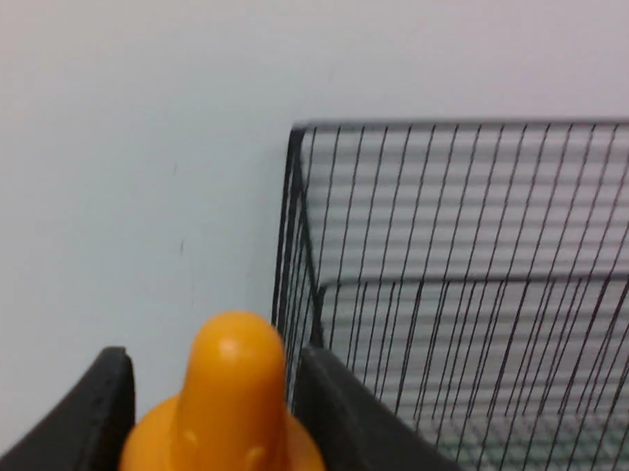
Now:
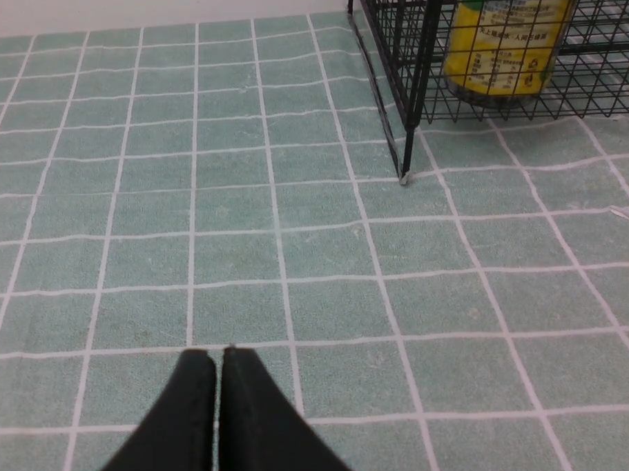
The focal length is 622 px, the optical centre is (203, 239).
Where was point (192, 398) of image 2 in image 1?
on the gripper
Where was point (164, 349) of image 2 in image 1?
out of view
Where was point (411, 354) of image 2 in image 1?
out of view
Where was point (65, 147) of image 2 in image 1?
out of view
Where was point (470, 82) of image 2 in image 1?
out of view
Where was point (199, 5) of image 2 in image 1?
hidden
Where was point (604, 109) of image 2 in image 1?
out of view
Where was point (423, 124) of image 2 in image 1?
out of view
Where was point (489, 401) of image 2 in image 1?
out of view
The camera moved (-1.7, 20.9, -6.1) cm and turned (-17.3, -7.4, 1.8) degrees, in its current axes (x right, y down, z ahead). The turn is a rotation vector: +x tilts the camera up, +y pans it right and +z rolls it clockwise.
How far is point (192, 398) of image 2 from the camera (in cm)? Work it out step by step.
Same point in image 1: it moves with the camera, so can't triangulate
Depth ≈ 9.4 cm
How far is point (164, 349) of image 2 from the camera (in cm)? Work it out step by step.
Same point in image 1: out of view, so can't triangulate
Depth ≈ 28.2 cm
